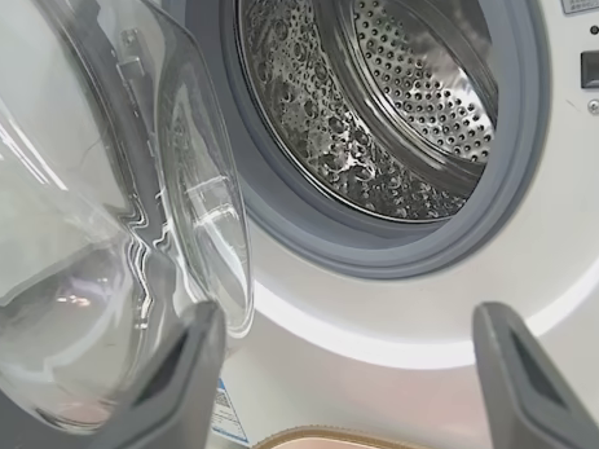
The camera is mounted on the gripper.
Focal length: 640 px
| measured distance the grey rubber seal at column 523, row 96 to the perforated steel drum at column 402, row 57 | 50.2 centimetres |
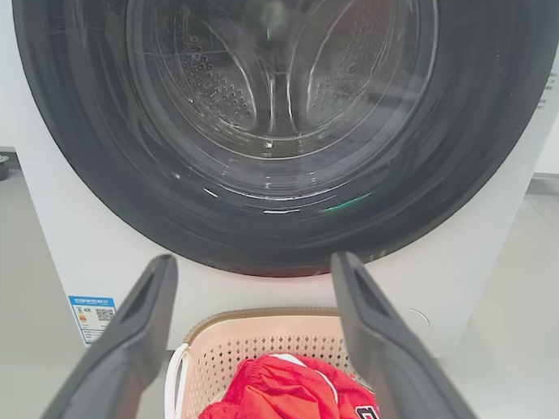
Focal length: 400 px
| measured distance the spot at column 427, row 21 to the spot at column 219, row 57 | 19.8 centimetres |
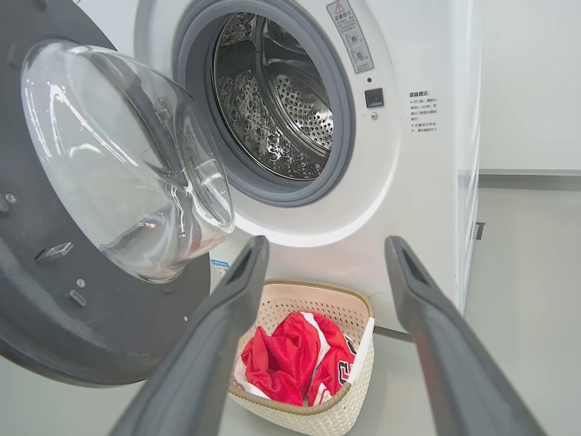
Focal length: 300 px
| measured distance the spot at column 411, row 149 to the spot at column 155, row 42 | 45.3 centimetres |
